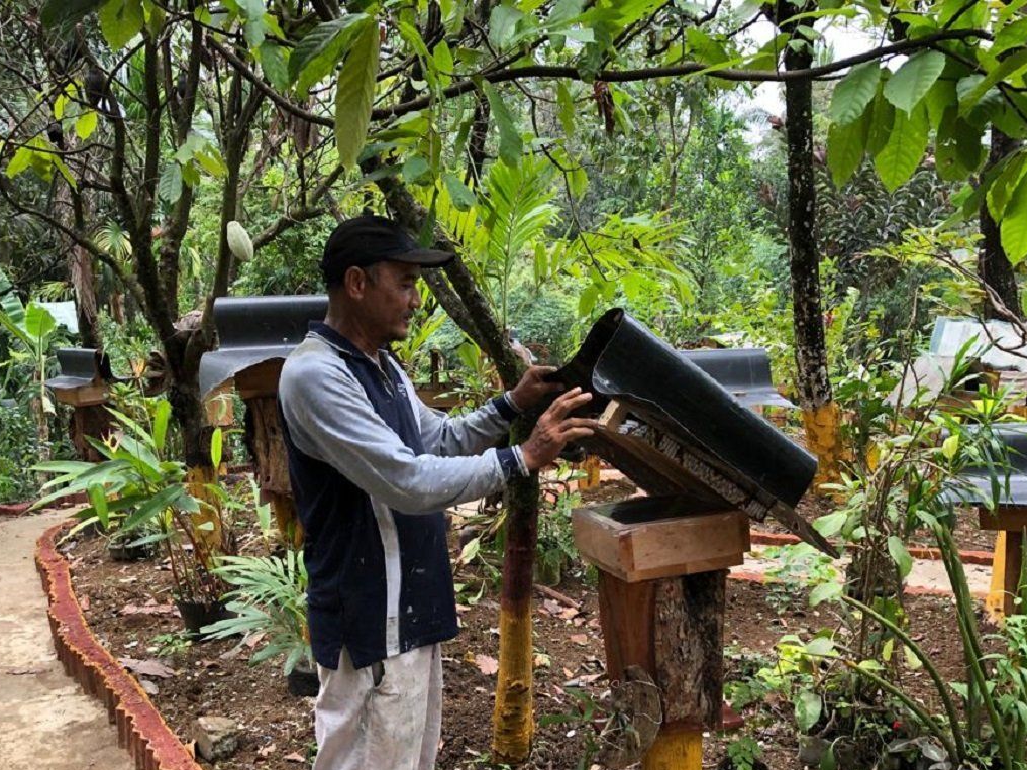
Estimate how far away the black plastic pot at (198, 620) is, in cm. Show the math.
Endpoints: (179, 615), (229, 615)
Actual span: about 23.5 cm
Apparent span = 229 - 179 = 50 px
Focal length: about 900 px
Depth = focal length * actual span / apparent span = 900 * 23.5 / 50 = 423.0 cm
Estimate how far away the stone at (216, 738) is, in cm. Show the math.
Endpoints: (192, 738), (240, 738)
Actual span: about 17.3 cm
Apparent span = 240 - 192 = 48 px
Depth = focal length * actual span / apparent span = 900 * 17.3 / 48 = 324.4 cm
